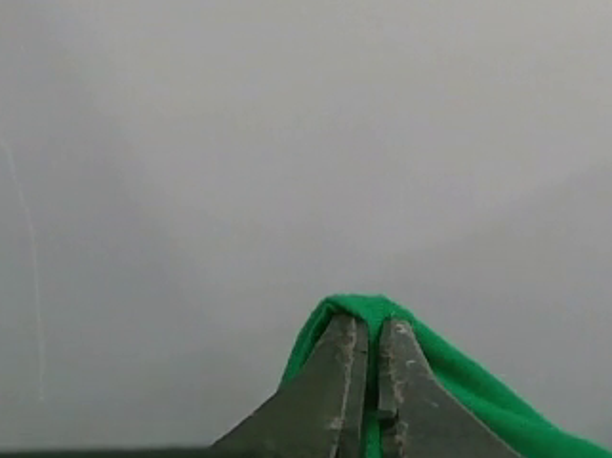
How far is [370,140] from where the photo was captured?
0.701 metres

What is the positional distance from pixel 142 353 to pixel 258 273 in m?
0.138

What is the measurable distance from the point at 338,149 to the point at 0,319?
346mm

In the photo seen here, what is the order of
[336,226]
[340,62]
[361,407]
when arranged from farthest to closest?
1. [336,226]
2. [340,62]
3. [361,407]

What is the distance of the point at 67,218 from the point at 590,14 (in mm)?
521

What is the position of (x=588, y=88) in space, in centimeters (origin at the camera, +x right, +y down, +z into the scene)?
(28.0, -13.9, 71.5)

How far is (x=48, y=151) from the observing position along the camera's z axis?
66.3 centimetres

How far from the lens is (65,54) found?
63.8cm

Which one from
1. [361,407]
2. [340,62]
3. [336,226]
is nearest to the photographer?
[361,407]

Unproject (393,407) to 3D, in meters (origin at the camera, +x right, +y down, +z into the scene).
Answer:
(0.012, 0.024, 0.097)

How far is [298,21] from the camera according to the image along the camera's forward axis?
0.655m

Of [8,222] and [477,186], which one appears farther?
[477,186]

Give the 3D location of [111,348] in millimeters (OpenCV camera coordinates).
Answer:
(-185, 115, 734)

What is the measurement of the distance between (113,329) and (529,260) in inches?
16.77

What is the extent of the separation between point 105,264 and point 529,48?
445 millimetres

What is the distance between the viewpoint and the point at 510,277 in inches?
30.53

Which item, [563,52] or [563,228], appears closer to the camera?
[563,52]

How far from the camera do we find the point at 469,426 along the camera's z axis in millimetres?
89

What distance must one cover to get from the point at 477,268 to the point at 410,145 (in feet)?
0.508

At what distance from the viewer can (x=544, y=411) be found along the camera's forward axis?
84.5cm

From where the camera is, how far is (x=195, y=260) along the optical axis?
28.15 inches

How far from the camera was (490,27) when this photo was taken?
681mm

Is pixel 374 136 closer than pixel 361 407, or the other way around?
pixel 361 407
